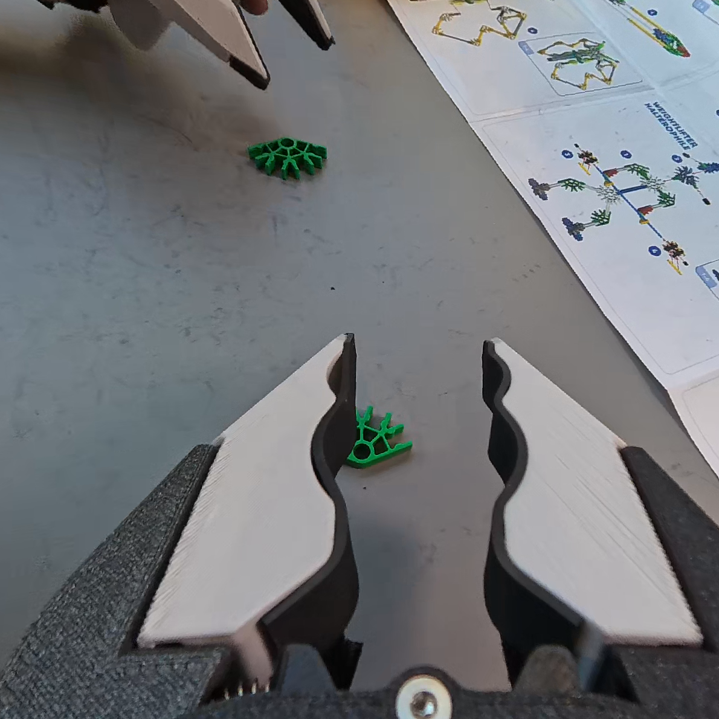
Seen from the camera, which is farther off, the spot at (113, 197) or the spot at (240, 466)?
spot at (113, 197)

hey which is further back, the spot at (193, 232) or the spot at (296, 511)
spot at (193, 232)

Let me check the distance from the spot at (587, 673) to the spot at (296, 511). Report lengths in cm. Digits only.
4.9

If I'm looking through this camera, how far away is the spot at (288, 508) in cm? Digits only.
8.1

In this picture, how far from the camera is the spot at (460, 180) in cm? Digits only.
26.2

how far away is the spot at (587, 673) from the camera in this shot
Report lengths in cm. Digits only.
5.9

